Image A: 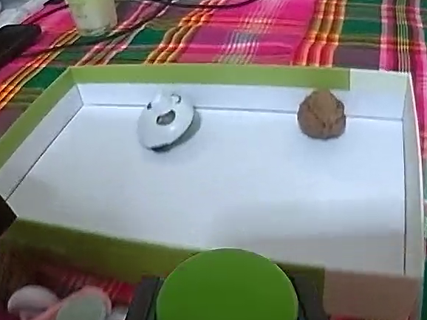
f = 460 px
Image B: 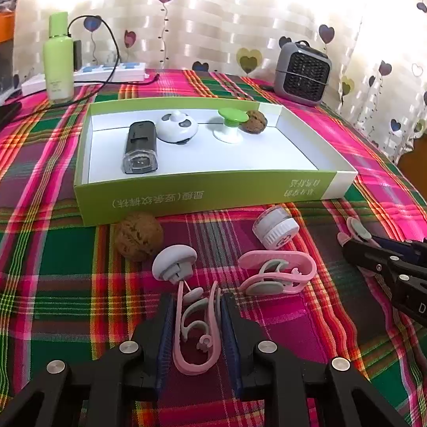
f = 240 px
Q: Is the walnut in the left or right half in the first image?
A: right
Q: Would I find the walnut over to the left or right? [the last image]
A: left
